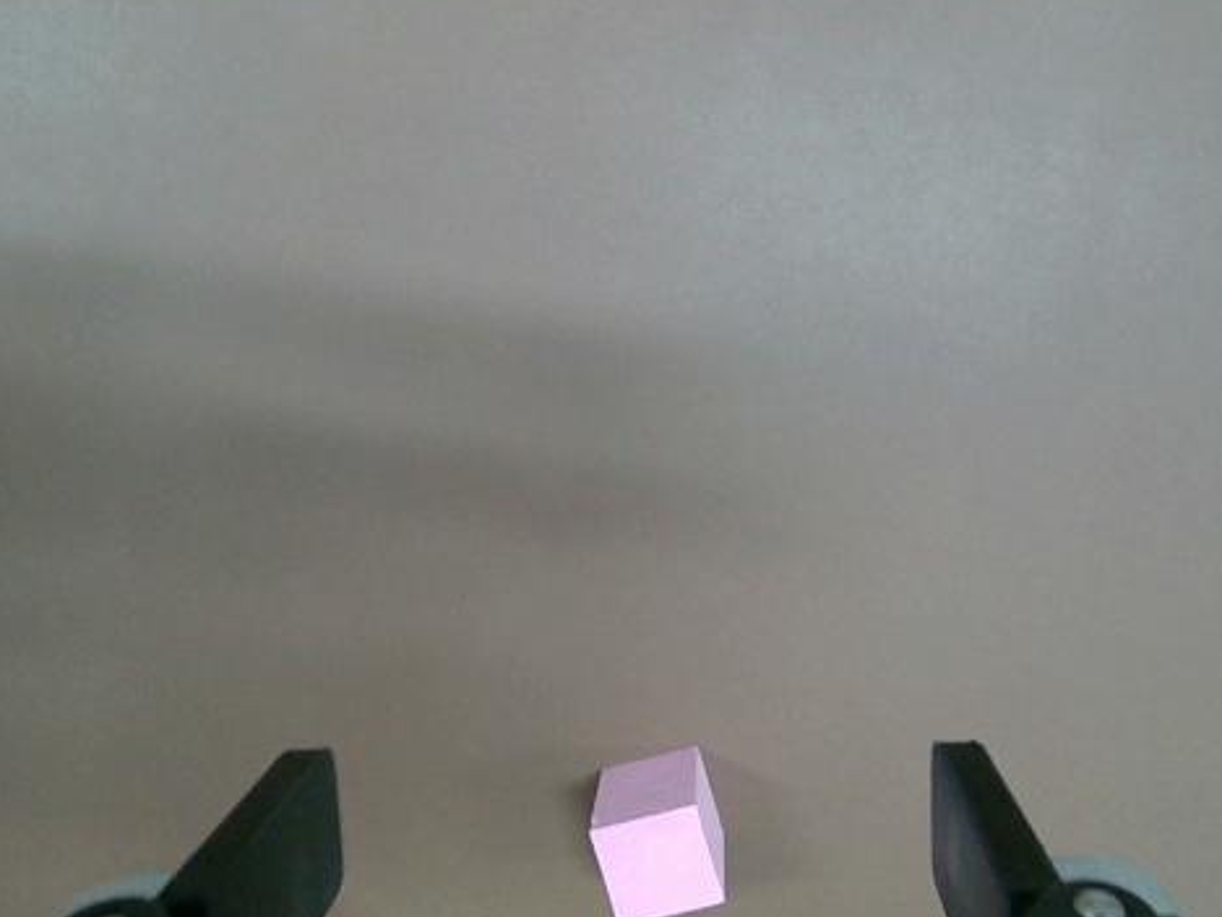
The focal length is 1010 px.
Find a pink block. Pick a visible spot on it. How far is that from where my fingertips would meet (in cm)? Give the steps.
Where the fingertips would meet: at (638, 756), depth ≈ 16.4 cm
Pink block: at (655, 829), depth ≈ 53.3 cm
Forward = object depth - fingertip depth = 53.3 - 16.4 = 36.9 cm
Right of the fingertips ≈ -1.5 cm
Down from the fingertips ≈ 17.4 cm
Total distance = √(forward² + right² + down²) = √(36.9² + (-1.5)² + 17.4²) = 40.8 cm
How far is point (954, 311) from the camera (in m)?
0.56
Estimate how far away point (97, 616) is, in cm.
58.2
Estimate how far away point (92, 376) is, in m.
0.56
